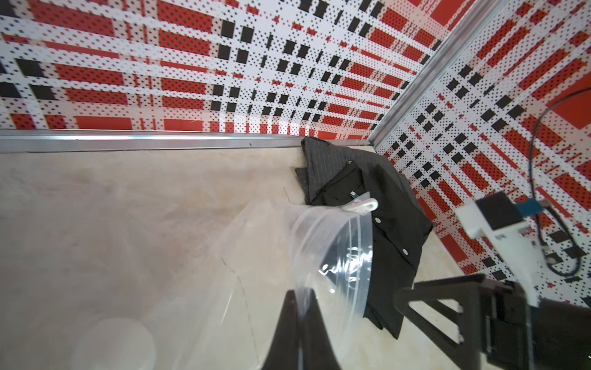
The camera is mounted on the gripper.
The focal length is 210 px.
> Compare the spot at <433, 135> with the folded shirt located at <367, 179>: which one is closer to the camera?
The folded shirt located at <367, 179>.
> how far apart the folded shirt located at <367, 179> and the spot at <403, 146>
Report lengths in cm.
25.7 cm.
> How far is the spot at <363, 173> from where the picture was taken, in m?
0.480 m.
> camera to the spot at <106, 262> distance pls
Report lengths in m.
0.231 m.
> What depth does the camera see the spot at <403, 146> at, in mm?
641 mm.
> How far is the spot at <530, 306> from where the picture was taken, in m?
0.161 m.
